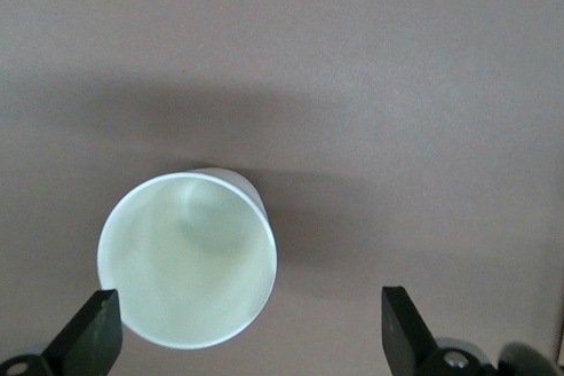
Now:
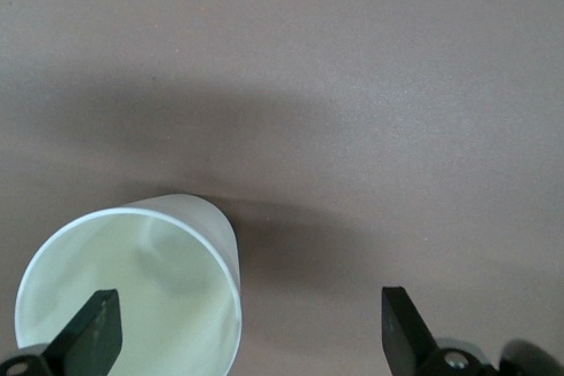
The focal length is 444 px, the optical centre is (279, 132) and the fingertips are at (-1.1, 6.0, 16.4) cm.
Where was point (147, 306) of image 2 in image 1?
[192, 263]
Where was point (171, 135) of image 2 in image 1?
[200, 119]
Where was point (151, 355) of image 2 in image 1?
[199, 299]
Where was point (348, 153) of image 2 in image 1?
[353, 124]
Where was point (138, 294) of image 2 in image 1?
[184, 253]
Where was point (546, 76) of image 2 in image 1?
[521, 46]
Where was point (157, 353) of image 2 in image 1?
[206, 296]
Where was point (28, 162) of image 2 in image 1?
[81, 148]
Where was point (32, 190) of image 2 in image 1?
[87, 172]
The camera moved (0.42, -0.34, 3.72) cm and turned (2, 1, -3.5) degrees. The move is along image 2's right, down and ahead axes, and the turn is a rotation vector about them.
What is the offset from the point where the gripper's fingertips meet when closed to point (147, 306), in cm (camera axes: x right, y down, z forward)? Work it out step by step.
Same point in image 1: (192, 263)
Lens distortion: small
With the camera's turn undone = (192, 263) rotated by (-2, -1, 3.5) degrees = (174, 275)
Parallax in y = 275 - 306 = -31 px
Pixels from centre = 275 - 132 = 143 px
Depth = (focal length * move down - pixels from centre * move ahead) / parallax = (444 * (-0.34) - 143 * 3.72) / (-31) = (-150.96 - 531.96) / (-31) = -682.92 / (-31) = 22.0 cm
Right of the camera = (x - centre x) * depth / focal length = (147 - 279) * 22.0 / 444 = -6.5 cm
Down from the camera = (y - centre y) * depth / focal length = (306 - 132) * 22.0 / 444 = 8.6 cm
From the fingertips = (right, down, depth) - fingertips = (-6.5, 8.6, 22.0) - (-1.1, 6.0, 16.4) = (-5.4, 2.6, 5.6) cm
Between the fingers? no
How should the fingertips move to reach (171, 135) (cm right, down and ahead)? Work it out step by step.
Same point in image 1: (200, 119)
Lens distortion: small
With the camera's turn undone = (200, 119) rotated by (-2, -1, 3.5) degrees = (193, 129)
Parallax in x = 193 - 171 = 22 px
Pixels from centre = 193 - 279 = -86 px
Depth = (focal length * move right - pixels from centre * move ahead) / parallax = (444 * 0.42 - (-86) * 3.72) / 22 = (186.48 - (-319.92)) / 22 = 506.4 / 22 = 23.0 cm
Right of the camera = (x - centre x) * depth / focal length = (171 - 279) * 23.0 / 444 = -5.6 cm
Down from the camera = (y - centre y) * depth / focal length = (135 - 132) * 23.0 / 444 = 0.2 cm
From the fingertips = (right, down, depth) - fingertips = (-5.6, 0.2, 23.0) - (-1.1, 6.0, 16.4) = (-4.5, -5.8, 6.6) cm
Between the fingers? no
